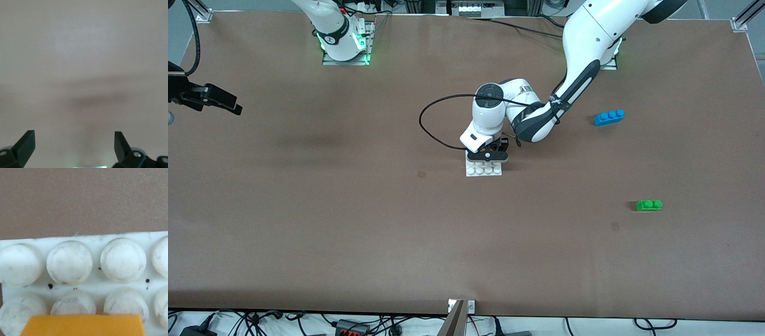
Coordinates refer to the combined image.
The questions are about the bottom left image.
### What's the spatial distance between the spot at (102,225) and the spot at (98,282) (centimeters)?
3.7 cm.

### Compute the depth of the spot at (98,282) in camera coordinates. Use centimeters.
18.6 cm.

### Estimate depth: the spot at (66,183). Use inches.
7.4 in.

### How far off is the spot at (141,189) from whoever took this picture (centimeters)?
18.5 cm.

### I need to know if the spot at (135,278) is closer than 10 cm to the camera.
Nope.

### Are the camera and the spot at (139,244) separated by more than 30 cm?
Nope.

